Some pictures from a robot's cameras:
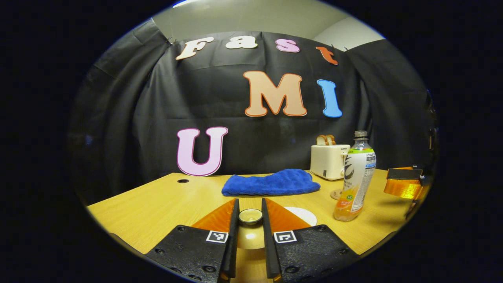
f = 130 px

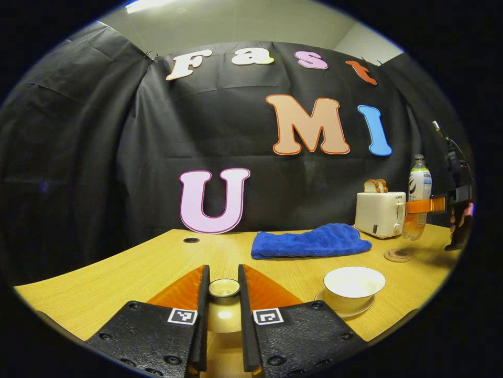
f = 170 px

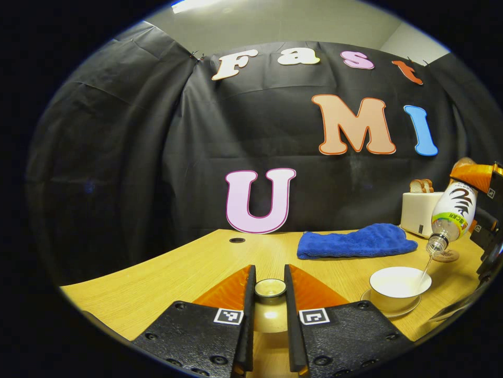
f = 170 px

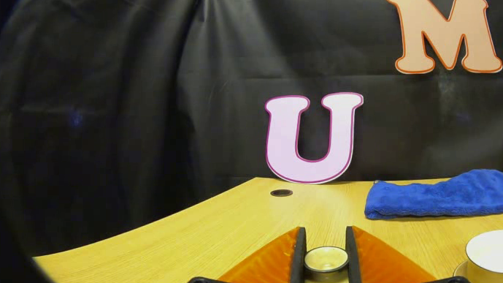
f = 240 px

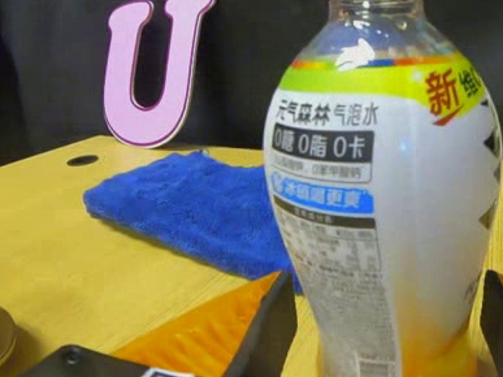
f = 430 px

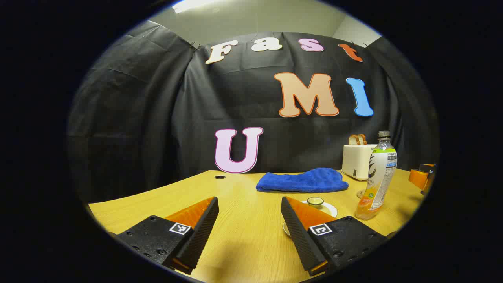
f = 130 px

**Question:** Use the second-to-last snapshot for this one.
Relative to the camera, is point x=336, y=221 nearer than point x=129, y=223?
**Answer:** yes

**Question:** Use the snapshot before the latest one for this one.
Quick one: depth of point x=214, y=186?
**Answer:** about 403 mm

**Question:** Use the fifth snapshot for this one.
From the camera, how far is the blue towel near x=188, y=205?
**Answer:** about 392 mm

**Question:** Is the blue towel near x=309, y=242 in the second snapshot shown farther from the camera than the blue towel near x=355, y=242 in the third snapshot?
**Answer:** yes

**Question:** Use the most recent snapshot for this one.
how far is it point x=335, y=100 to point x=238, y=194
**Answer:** about 788 mm

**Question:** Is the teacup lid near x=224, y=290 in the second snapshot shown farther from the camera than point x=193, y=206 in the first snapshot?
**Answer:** no

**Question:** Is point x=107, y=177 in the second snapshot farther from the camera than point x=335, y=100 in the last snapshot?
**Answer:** no

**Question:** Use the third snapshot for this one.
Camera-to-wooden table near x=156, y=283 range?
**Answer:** about 237 mm

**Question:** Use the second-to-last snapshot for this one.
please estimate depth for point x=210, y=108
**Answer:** about 725 mm

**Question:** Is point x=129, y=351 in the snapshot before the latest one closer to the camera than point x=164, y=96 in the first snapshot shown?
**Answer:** yes

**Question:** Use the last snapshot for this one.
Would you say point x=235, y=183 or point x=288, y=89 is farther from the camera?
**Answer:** point x=288, y=89

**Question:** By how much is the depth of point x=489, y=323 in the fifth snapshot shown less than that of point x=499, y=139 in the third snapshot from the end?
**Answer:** 276 mm

